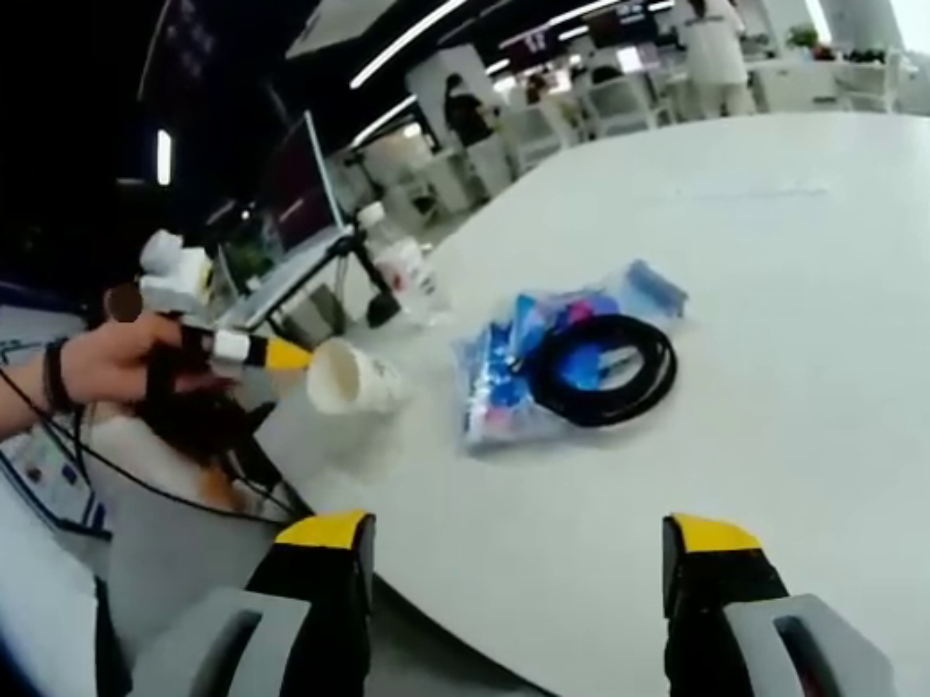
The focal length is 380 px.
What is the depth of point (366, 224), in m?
0.43
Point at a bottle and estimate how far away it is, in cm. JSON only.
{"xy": [396, 253], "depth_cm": 44.2}
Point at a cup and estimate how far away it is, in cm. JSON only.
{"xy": [350, 382], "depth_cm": 31.9}
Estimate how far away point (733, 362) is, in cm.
24.0
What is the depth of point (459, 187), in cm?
384.1
